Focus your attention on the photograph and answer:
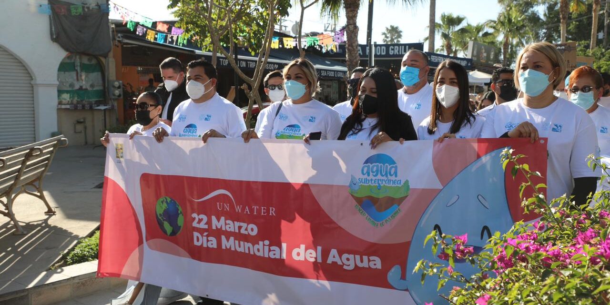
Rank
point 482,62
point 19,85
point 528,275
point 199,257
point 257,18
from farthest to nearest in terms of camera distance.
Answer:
point 482,62 > point 19,85 > point 257,18 > point 199,257 > point 528,275

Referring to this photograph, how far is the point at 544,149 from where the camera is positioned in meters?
3.07

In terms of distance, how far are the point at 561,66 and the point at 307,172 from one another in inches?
67.1

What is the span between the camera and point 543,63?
3355 mm

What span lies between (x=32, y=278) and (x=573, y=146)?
434 centimetres

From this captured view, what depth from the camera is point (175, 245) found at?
14.3 ft

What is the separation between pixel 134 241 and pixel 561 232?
3.40 m

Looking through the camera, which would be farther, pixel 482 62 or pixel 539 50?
pixel 482 62

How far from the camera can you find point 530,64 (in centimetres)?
338

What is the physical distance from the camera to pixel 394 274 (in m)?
3.44

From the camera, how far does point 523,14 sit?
5725cm

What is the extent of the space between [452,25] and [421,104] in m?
53.0

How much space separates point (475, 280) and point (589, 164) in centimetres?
78

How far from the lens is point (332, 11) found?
11.6 meters

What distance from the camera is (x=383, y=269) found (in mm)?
3486

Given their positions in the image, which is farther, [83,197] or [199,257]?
[83,197]

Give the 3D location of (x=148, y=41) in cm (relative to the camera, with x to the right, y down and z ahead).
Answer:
(-500, -355, 1817)

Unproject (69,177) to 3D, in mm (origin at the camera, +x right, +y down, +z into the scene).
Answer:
(-4392, 466, 10570)

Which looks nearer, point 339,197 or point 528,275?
point 528,275

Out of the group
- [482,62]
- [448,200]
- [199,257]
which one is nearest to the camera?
[448,200]

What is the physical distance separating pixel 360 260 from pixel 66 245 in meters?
3.59

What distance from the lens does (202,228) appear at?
4215 millimetres

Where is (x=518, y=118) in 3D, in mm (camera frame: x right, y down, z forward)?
(1276, -201, 3393)
